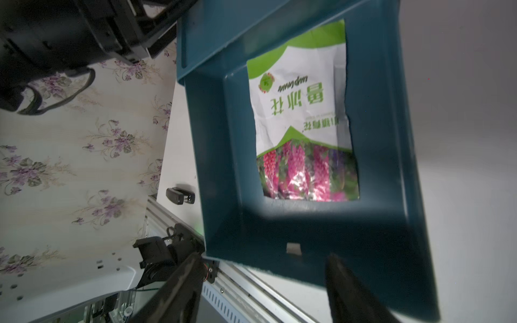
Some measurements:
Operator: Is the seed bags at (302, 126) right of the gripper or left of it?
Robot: Measured against the claw, the seed bags lie right.
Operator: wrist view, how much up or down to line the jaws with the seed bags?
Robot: The up/down offset of the seed bags from the tool axis, in the gripper's own frame, is 3.7 centimeters up.
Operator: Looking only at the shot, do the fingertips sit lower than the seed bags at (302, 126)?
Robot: Yes.
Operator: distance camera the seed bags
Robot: Relative to the camera, the seed bags sit at a depth of 17.6 centimeters.
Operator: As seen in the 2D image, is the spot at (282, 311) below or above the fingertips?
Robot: The spot at (282, 311) appears below the fingertips in the 2D image.
